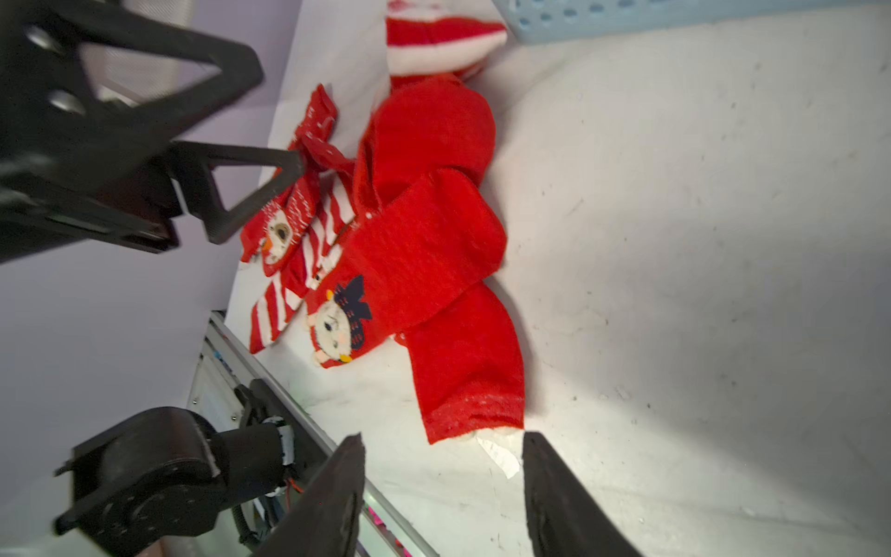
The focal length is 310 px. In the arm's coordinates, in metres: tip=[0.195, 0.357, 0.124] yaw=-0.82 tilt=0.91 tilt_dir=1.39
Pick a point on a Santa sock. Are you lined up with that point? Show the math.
Santa sock: at (428, 248)
Spot straight below the gripper: (558, 403)
Offset right in the picture ≈ -0.072 m
Offset up in the picture ≈ 0.092 m
Picture right, in the arm's axes = (cos(yaw), sin(yaw)) = (cos(-0.82), sin(-0.82)) = (0.682, -0.731)
Picture up, in the arm's axes = (-sin(yaw), cos(yaw)) = (0.731, 0.682)
Move = offset right × picture right + offset up × picture up = -0.072 × (0.682, -0.731) + 0.092 × (0.731, 0.682) = (0.018, 0.115) m
New position = tip + move = (0.195, 0.357) + (0.018, 0.115) = (0.213, 0.472) m
Length of the move = √(0.018² + 0.115²) = 0.116 m
Lined up (within 0.02 m)? 0.116 ≥ 0.02, so no
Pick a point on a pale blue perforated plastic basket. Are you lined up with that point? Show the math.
Pale blue perforated plastic basket: at (539, 20)
Spot straight below the gripper: (558, 403)
Offset right in the picture ≈ 0.015 m (measured parallel to the ground, though from here the point appears left of the landing spot)
Offset up in the picture ≈ 0.216 m
Picture right, in the arm's axes = (cos(yaw), sin(yaw)) = (cos(-0.82), sin(-0.82)) = (0.682, -0.731)
Picture up, in the arm's axes = (-sin(yaw), cos(yaw)) = (0.731, 0.682)
Move = offset right × picture right + offset up × picture up = 0.015 × (0.682, -0.731) + 0.216 × (0.731, 0.682) = (0.168, 0.136) m
New position = tip + move = (0.195, 0.357) + (0.168, 0.136) = (0.363, 0.493) m
Length of the move = √(0.168² + 0.136²) = 0.216 m
Lined up (within 0.02 m)? 0.216 ≥ 0.02, so no
